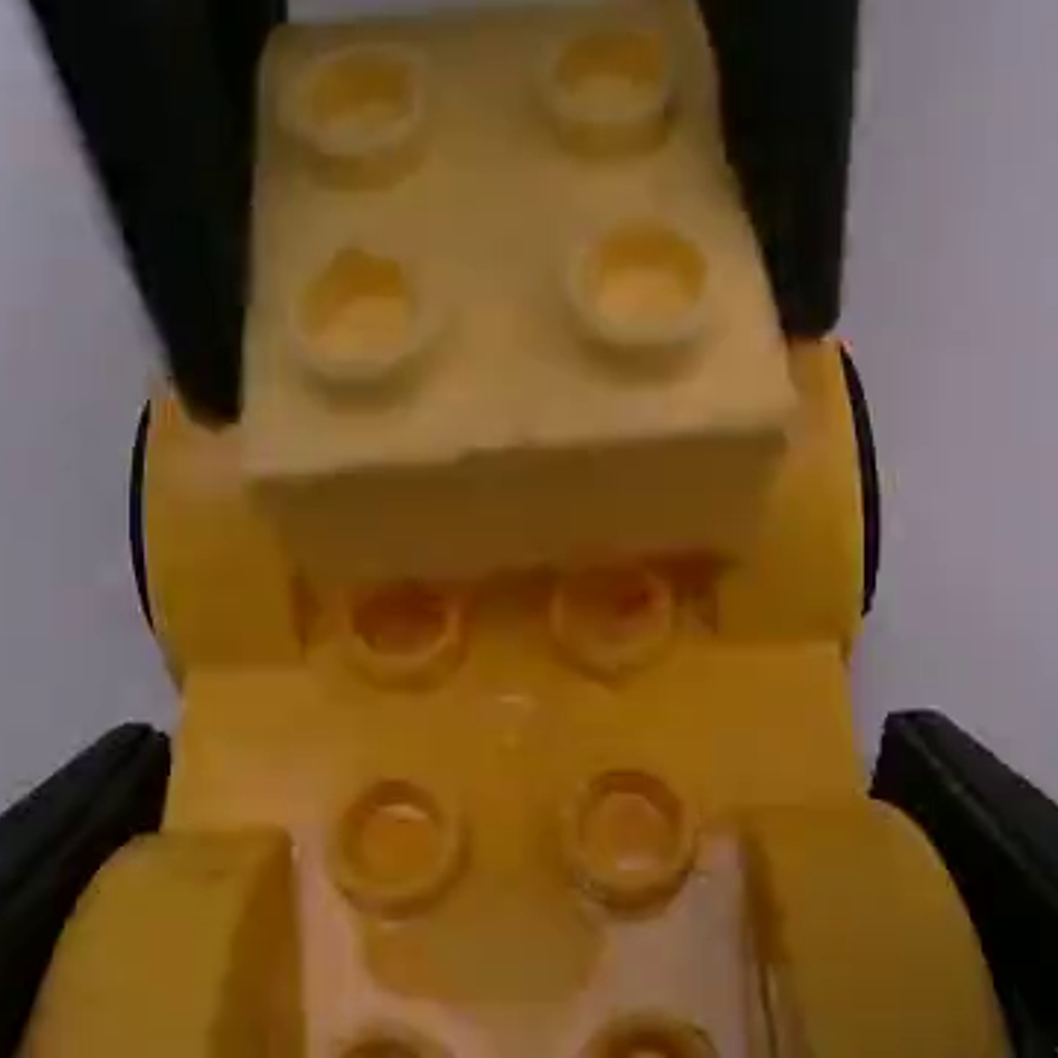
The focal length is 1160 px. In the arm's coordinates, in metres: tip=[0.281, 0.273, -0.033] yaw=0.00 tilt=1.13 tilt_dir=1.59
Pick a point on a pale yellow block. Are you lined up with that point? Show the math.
Pale yellow block: pixel (518, 448)
Where the gripper would land if it went straight down: (535, 788)
Gap right in the picture ≈ 0.001 m
Gap up in the picture ≈ 0.007 m
Picture right, in the arm's axes = (cos(yaw), sin(yaw)) = (cos(0.00), sin(0.00)) = (1.000, 0.000)
Picture up, in the arm's axes = (-sin(yaw), cos(yaw)) = (0.000, 1.000)
Move = gap right × picture right + gap up × picture up = 0.001 × (1.000, 0.000) + 0.007 × (0.000, 1.000) = (0.001, 0.007) m
Target = tip + move = (0.281, 0.273) + (0.001, 0.007) = (0.282, 0.280) m
Length of the move = √(0.001² + 0.007²) = 0.007 m
Lined up (within 0.02 m)? 0.007 < 0.02, so yes
